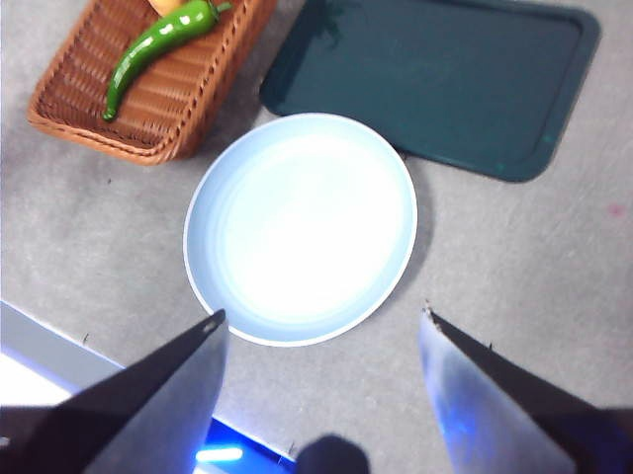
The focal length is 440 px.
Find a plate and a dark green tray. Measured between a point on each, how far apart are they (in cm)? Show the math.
Plate: pixel (302, 221), depth ~ 38.6 cm
Dark green tray: pixel (469, 84), depth ~ 37.8 cm
Difference across the image ~ 18.3 cm
Depth difference = 38.6 - 37.8 = 0.8 cm
Straight-line distance = sqrt(difference across the image**2 + depth difference**2) = sqrt(18.3**2 + 0.8**2) = 18.3 cm
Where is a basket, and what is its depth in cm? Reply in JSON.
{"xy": [168, 109], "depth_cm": 45.7}
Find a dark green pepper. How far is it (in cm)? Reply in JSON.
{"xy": [192, 20], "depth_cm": 45.4}
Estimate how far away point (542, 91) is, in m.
0.36
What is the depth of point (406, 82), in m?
0.40
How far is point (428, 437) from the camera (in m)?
0.31
